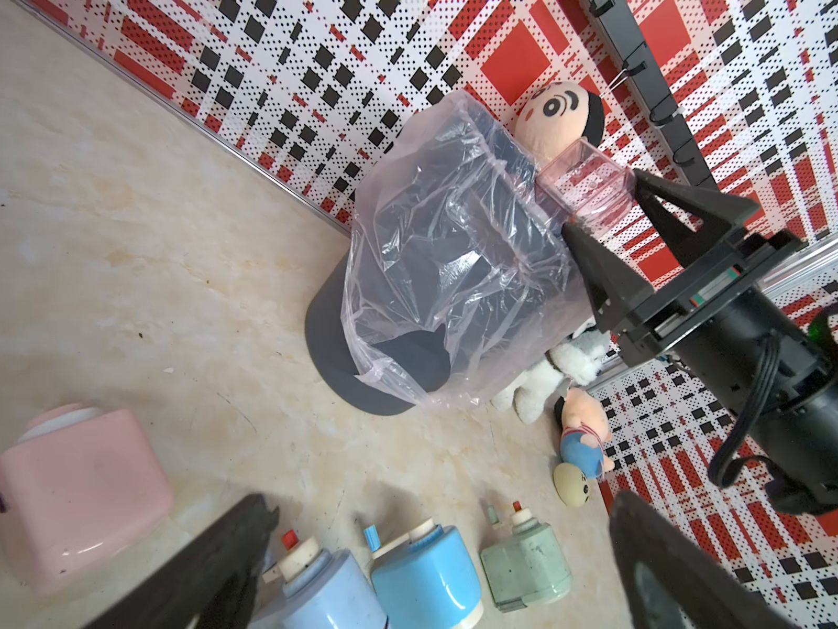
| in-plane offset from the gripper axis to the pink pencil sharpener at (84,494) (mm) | left 175; down 66 |
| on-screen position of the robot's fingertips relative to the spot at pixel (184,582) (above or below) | above |
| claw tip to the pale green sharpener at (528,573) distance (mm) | 378 |
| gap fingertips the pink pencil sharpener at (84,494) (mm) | 195 |
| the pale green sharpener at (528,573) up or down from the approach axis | down |
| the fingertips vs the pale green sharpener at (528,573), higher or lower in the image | higher |
